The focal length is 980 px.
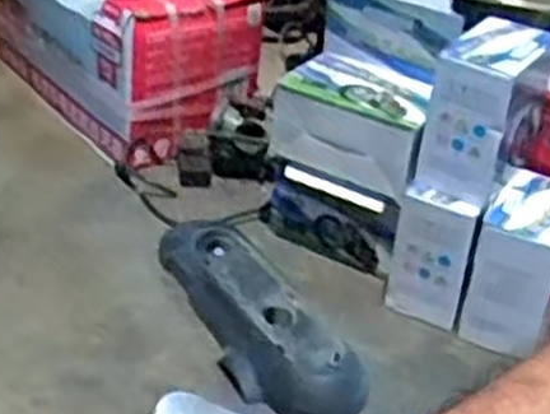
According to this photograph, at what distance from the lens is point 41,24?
4.398 ft

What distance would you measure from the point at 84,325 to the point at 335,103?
346 mm

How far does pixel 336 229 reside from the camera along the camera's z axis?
1.103 metres

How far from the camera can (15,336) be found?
0.963 meters

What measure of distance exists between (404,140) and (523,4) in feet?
0.647

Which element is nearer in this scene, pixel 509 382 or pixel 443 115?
pixel 509 382

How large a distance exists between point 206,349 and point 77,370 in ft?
0.416

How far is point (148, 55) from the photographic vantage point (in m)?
1.170

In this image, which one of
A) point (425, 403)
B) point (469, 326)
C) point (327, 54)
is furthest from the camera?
point (327, 54)

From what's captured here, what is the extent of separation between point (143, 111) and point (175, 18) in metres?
0.120

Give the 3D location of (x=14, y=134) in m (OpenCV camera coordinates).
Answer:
(-0.356, -0.099, 1.326)

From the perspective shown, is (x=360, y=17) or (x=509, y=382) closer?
(x=509, y=382)

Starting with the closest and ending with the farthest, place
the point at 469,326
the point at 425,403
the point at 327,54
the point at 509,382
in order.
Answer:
the point at 509,382 → the point at 425,403 → the point at 469,326 → the point at 327,54

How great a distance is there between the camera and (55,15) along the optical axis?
1.289 meters

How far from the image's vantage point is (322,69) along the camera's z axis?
42.99 inches

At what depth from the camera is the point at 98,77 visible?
1233 millimetres

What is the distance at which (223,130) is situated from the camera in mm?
1251

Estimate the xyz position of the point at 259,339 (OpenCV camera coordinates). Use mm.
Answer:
(-15, 126, 941)

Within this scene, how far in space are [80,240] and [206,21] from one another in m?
0.313

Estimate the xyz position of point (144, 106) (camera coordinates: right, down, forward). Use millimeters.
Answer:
(-160, -123, 1192)

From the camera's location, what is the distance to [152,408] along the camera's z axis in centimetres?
87.9

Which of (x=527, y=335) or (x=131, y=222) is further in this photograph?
(x=131, y=222)

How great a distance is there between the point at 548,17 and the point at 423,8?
0.423ft
